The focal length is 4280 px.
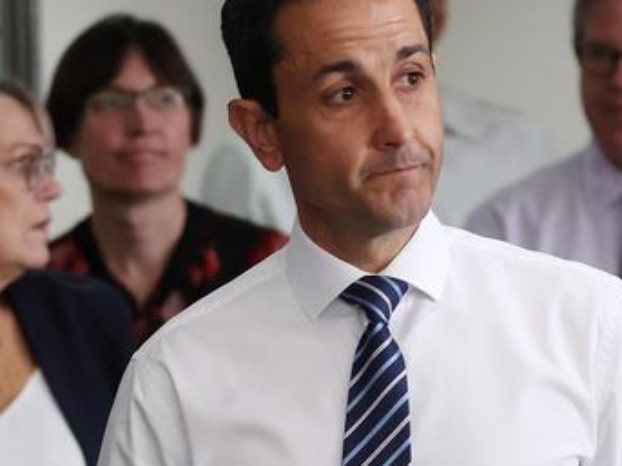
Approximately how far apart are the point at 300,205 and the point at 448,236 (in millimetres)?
143

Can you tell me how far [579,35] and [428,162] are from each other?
12.0ft

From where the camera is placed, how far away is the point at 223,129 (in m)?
9.34

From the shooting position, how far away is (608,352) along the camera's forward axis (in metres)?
3.69

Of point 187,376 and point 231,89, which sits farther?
point 231,89

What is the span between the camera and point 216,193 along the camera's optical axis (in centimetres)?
924

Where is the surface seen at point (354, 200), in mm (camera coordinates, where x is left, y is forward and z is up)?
(-37, 3686, 28)

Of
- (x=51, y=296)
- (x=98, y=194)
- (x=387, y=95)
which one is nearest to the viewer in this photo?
(x=387, y=95)

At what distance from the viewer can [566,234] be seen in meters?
7.17

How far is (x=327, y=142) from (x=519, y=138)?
217 inches

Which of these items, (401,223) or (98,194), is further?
(98,194)

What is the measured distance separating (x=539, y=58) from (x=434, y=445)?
549cm

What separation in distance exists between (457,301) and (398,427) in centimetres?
18

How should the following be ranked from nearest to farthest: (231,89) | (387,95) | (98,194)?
(387,95)
(98,194)
(231,89)

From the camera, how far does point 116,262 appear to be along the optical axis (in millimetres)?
7645

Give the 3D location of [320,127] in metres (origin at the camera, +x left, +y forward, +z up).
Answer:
(-0.01, 3.69, 0.09)

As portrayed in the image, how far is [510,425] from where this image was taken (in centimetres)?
367

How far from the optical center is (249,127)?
3936 mm

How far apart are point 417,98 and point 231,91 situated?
5.78m

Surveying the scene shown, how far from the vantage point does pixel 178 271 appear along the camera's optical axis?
24.6 feet

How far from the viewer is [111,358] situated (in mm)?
6451

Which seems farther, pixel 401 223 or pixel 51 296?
pixel 51 296

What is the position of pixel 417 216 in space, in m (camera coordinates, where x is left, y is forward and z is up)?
(-0.09, 3.66, 0.01)
